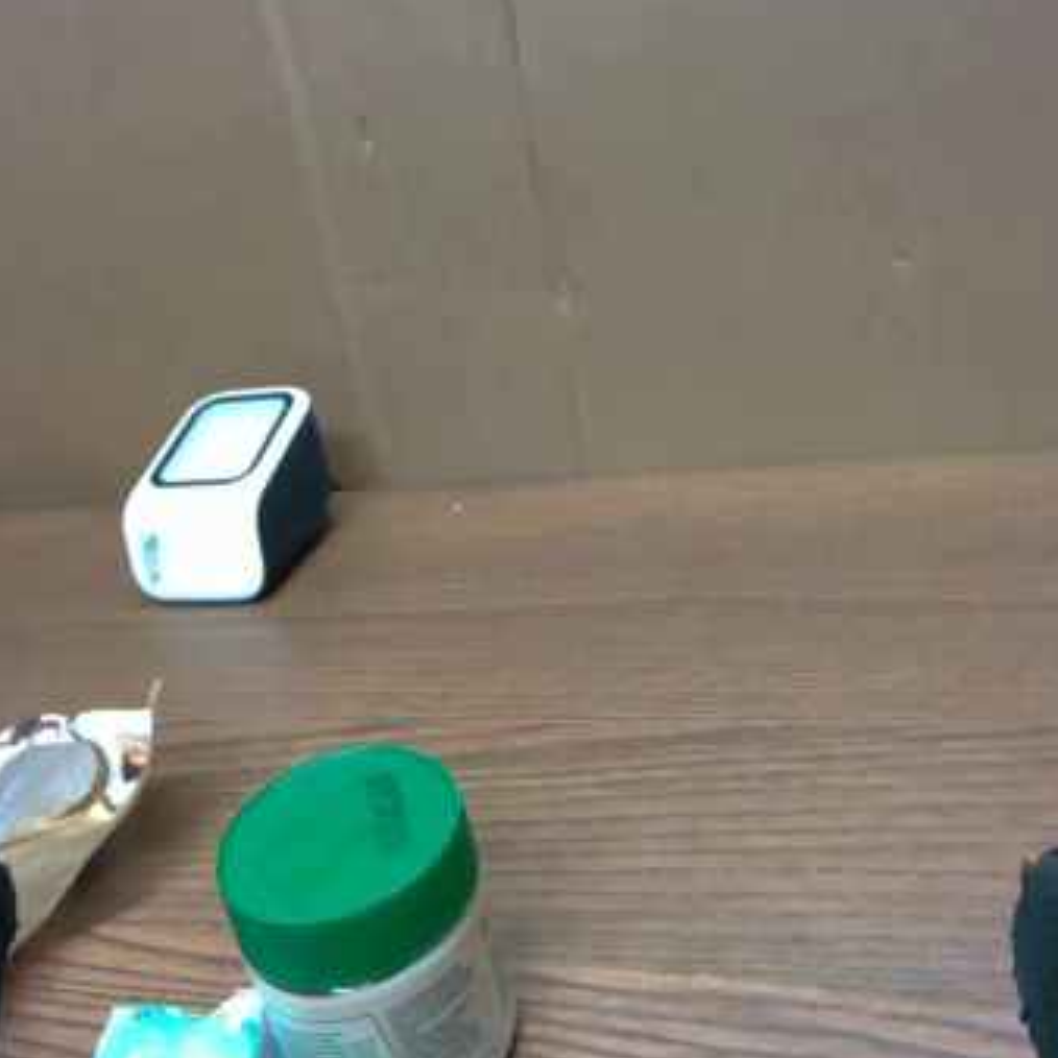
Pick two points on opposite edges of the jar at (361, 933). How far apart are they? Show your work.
Physical span ≈ 6.0 cm
Opposite edges: (248, 963), (484, 901)
Span in the image = sqrt((484 - 248)^2 + (963 - 901)^2) = 244 px
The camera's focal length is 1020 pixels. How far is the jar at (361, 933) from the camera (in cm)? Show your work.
Depth = focal length * physical span / span in the image = 1020 * 6.0 / 244 = 25.1 cm
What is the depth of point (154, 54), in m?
0.609
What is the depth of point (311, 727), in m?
0.459
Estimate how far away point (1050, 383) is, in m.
0.566
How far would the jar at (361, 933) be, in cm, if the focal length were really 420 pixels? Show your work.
Depth = focal length * physical span / span in the image = 420 * 6.0 / 244 = 10.3 cm
